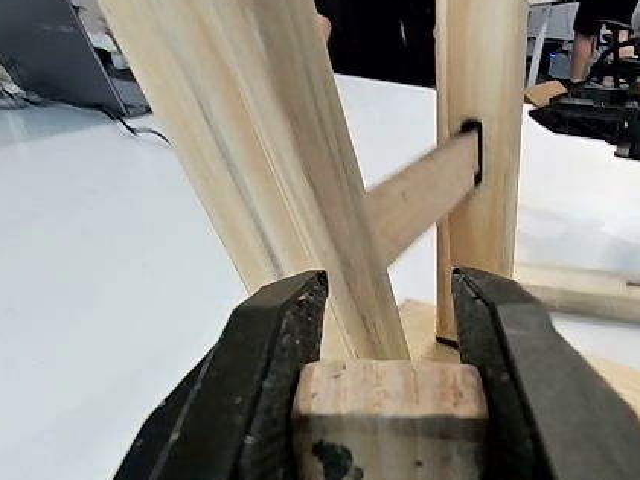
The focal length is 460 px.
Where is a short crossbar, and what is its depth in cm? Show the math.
Location: (389, 453)
Opposite edges: (300, 473), (480, 473)
Size in the image = 480 − 300 = 180 px
Real size ≈ 2.9 cm
Distance = focal length × real size ÷ size in the image = 460 × 2.9 ÷ 180 = 7.4 cm
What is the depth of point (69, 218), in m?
0.418
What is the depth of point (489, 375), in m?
0.073
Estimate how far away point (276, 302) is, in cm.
8.2
